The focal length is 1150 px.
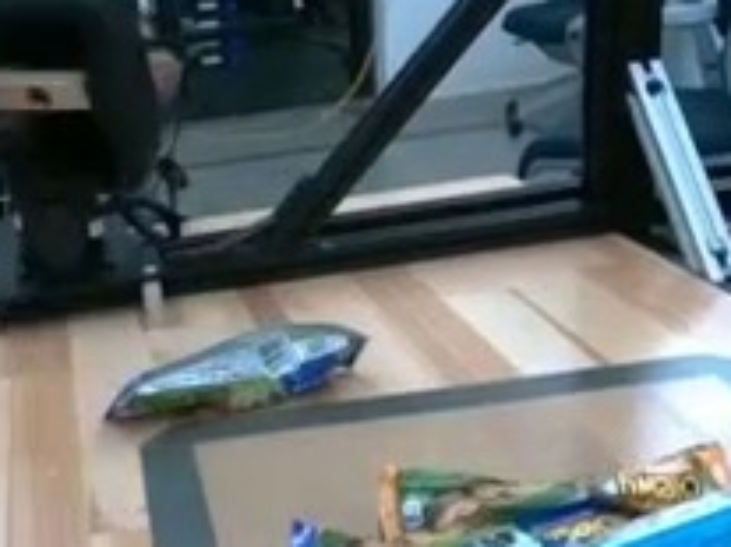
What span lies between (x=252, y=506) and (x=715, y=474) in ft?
0.566

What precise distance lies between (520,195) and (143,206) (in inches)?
10.01

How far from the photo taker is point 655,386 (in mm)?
575

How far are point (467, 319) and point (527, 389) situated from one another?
10.1cm

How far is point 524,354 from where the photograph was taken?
2.035 ft

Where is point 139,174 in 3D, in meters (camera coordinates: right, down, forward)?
(-0.057, -0.025, 0.288)

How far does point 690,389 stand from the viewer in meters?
0.569

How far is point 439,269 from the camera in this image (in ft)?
2.481

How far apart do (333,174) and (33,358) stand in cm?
23.3

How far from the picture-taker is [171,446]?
531mm

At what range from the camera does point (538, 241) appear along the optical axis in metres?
0.801

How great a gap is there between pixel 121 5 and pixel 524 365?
15.01 inches

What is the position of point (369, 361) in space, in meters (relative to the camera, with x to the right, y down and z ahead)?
(0.000, 0.047, 0.620)

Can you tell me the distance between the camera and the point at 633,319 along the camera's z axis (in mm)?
656

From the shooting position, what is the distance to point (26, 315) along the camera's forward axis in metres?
0.717

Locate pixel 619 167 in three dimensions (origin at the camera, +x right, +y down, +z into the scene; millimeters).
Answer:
(153, -64, 797)

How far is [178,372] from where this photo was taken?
0.561 m

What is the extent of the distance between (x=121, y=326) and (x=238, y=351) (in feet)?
0.470
